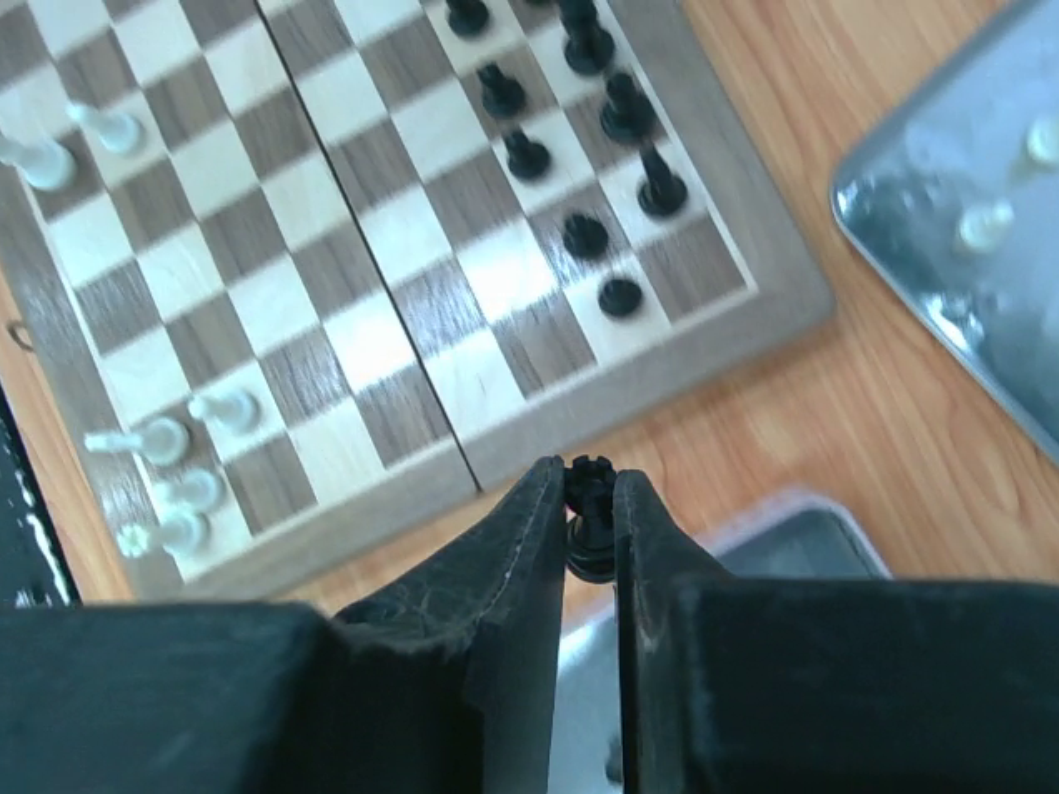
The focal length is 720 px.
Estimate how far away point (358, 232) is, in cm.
27.0
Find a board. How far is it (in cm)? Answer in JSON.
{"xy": [370, 342], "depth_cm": 26.7}
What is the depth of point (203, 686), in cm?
3.1
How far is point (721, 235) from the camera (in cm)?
25.4
